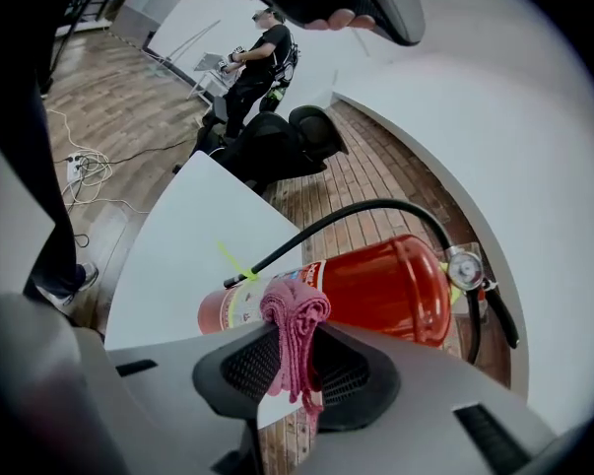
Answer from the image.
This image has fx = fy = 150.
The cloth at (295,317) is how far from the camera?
9 centimeters
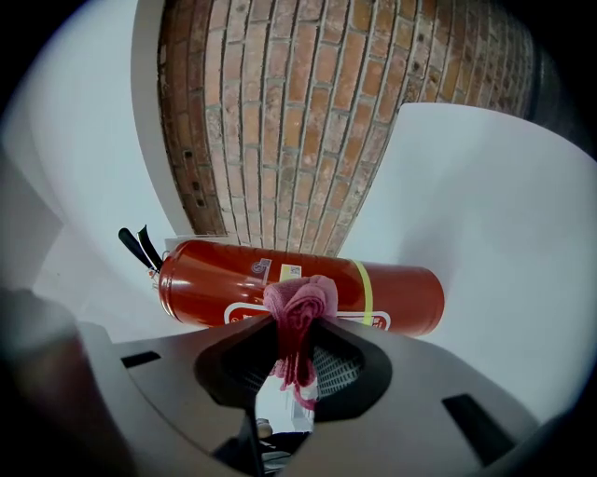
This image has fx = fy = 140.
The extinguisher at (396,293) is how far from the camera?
15 centimeters
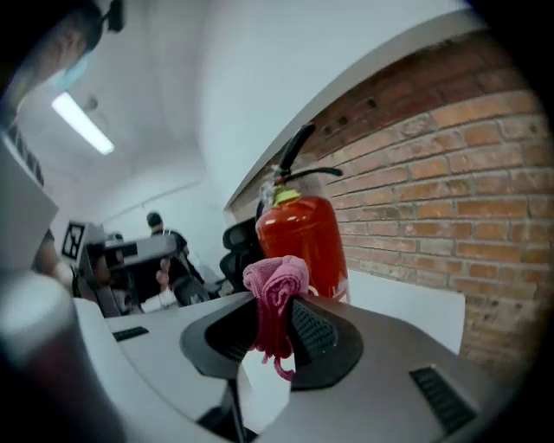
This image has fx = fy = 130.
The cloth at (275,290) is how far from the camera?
9 centimeters
